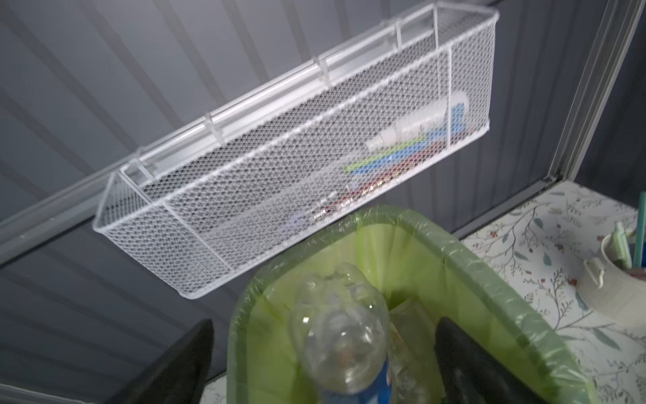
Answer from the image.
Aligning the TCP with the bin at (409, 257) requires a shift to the right.
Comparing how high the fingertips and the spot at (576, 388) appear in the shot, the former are higher.
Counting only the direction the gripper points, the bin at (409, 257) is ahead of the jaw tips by 6.6 inches.
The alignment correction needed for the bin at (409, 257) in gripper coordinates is 4.5 inches right and 4.0 inches down.
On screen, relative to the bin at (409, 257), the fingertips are lower.
